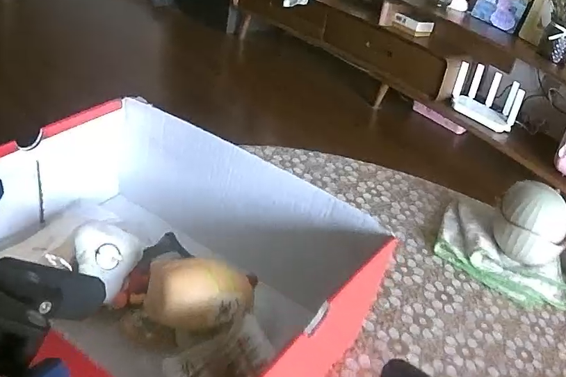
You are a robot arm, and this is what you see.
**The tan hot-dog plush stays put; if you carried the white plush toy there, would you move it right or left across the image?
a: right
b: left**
a

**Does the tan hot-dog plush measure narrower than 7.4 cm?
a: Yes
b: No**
a

